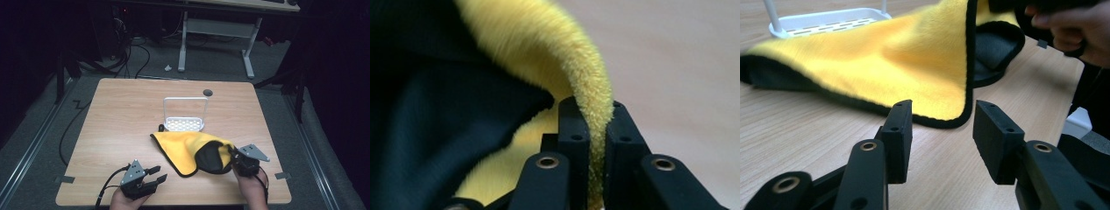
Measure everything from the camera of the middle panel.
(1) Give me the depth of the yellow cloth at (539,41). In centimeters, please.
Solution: Around 11.1 centimeters.
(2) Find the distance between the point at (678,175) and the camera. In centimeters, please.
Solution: Roughly 6.4 centimeters from the viewpoint.
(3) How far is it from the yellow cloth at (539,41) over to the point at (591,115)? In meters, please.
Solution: I get 0.038 meters.
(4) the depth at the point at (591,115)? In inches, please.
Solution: Close to 3.7 inches.
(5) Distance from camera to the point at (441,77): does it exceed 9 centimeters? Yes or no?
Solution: yes
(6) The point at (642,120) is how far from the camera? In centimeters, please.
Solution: I'd say 24.1 centimeters.
